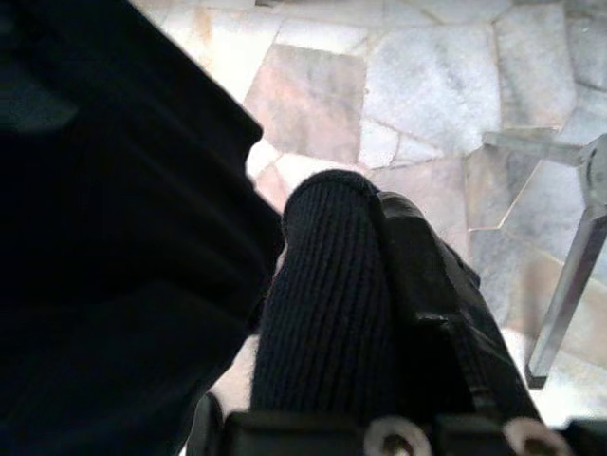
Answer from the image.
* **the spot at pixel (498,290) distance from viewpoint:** 26.4 inches.
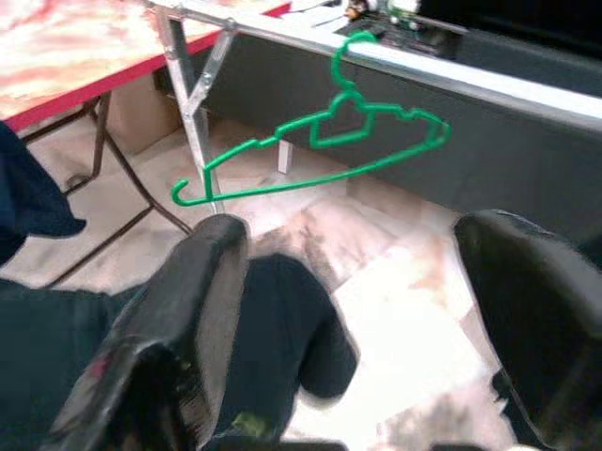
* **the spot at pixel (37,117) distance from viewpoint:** 17.8 inches.
